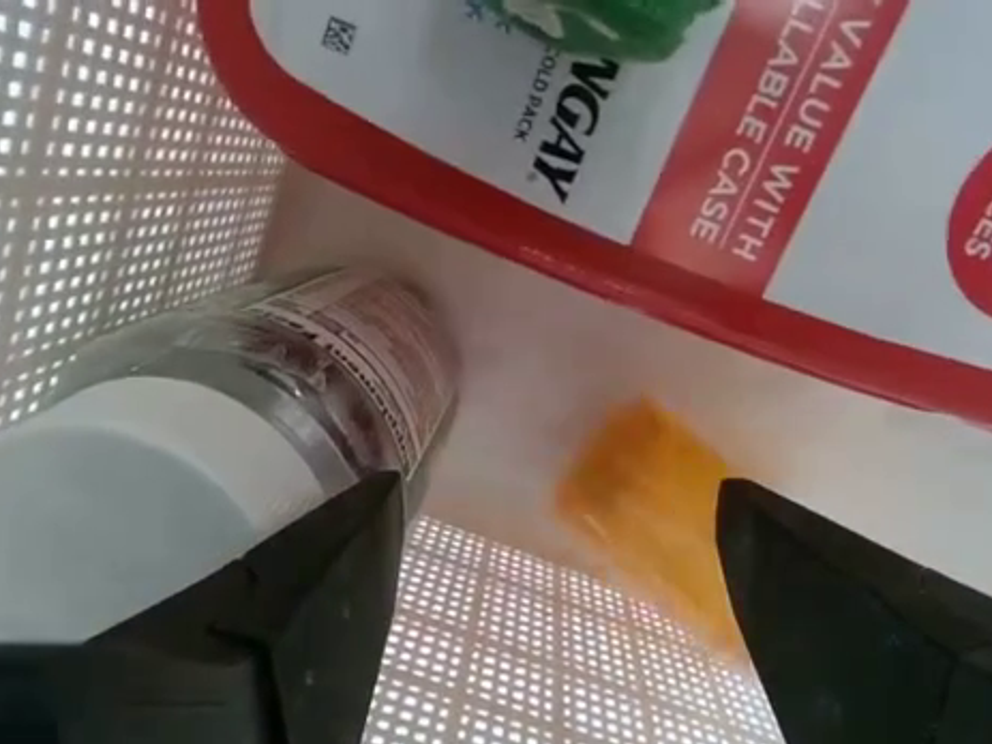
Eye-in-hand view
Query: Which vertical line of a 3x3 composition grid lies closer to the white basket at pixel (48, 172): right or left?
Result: Left
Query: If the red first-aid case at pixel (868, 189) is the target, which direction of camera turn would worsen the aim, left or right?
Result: Left
